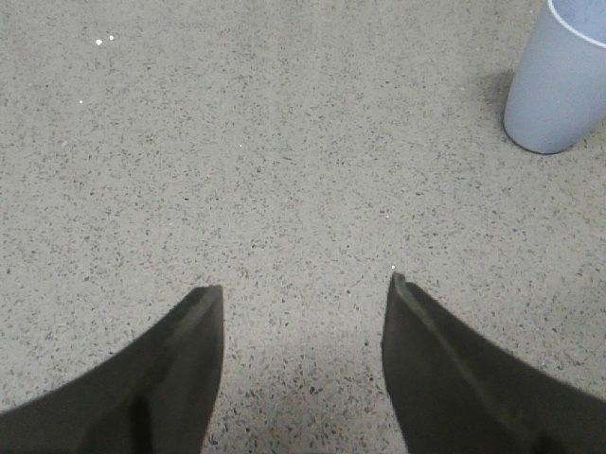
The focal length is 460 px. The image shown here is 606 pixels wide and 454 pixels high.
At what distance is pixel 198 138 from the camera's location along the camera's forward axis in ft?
1.168

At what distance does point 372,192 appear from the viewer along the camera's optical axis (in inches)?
13.11

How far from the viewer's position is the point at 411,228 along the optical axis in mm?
317

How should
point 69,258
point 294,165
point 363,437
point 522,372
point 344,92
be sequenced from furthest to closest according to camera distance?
point 344,92, point 294,165, point 69,258, point 363,437, point 522,372

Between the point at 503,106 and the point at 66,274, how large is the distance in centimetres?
35.1

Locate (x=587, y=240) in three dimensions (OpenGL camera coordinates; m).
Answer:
(0.192, -0.024, -0.317)

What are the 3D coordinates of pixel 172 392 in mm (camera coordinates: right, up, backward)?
(-23, -33, -82)

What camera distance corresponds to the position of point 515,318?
28.4cm

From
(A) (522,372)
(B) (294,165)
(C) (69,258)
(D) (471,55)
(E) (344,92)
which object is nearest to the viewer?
(A) (522,372)

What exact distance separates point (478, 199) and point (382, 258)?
0.292 ft

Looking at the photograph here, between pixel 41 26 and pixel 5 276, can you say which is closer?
pixel 5 276

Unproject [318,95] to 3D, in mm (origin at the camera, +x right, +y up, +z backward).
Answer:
(12, 93, -389)

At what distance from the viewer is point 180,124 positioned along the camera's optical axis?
1.193 ft

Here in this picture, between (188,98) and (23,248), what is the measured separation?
16.4 centimetres

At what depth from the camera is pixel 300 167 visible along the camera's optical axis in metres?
0.344

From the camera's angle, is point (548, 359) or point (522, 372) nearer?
point (522, 372)

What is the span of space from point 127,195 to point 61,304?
0.272 feet

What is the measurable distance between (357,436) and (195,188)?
189 mm

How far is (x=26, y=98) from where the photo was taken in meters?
0.373

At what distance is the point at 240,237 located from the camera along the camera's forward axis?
30.8 centimetres

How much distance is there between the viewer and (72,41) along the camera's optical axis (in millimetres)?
415

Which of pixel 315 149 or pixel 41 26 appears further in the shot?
pixel 41 26
